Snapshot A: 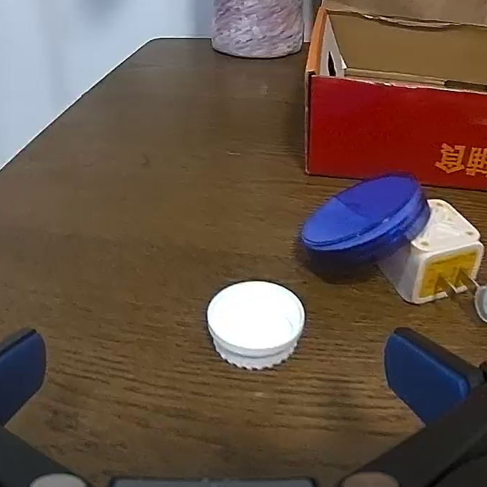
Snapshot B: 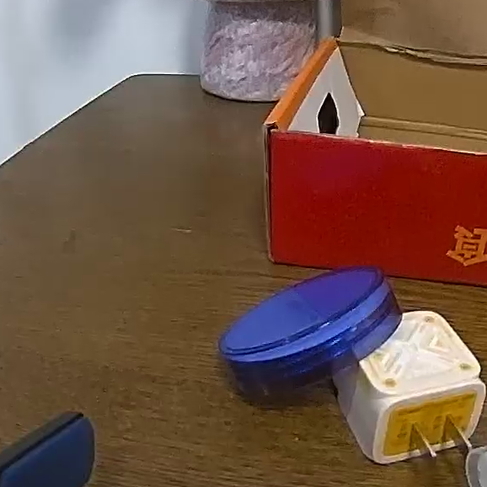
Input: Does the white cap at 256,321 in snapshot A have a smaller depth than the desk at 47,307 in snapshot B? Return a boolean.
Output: True
